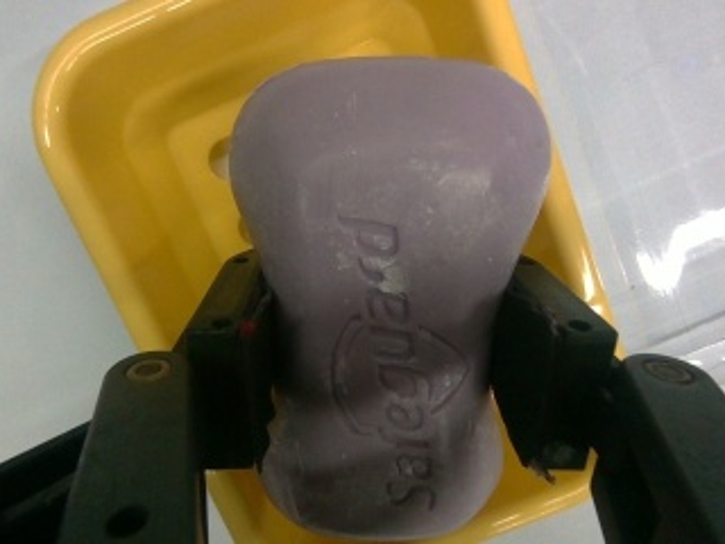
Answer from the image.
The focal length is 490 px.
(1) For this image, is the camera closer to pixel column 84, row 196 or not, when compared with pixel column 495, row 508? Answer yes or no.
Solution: Yes
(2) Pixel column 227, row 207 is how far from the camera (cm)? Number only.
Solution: 11.5
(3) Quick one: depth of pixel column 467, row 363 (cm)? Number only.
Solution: 7.7
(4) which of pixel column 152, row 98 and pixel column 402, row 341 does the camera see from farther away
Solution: pixel column 152, row 98
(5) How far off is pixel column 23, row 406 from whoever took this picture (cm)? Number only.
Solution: 12.9
